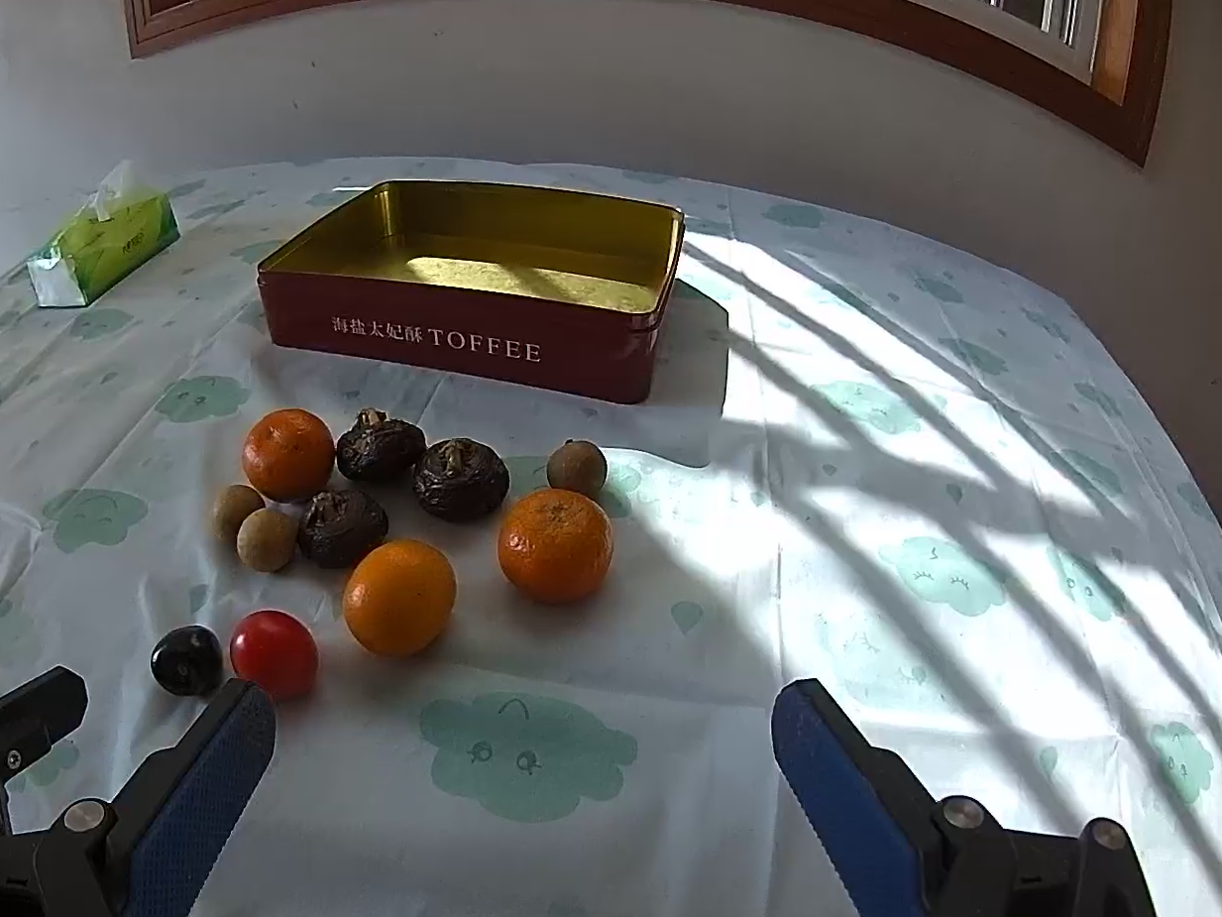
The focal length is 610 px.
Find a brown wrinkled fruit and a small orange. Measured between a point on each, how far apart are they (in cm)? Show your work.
Brown wrinkled fruit: pixel (579, 465), depth ≈ 24.6 cm
Small orange: pixel (557, 540), depth ≈ 20.7 cm
Difference in the image plane ≈ 3.0 cm
Depth difference = 24.6 - 20.7 = 3.9 cm
Straight-line distance = √(difference in the image plane² + depth difference²) = √(3.0² + 3.9²) = 4.9 cm
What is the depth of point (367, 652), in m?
0.208
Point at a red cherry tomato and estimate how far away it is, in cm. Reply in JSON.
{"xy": [271, 648], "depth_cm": 18.1}
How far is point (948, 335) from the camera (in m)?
0.384
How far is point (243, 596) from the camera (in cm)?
22.0
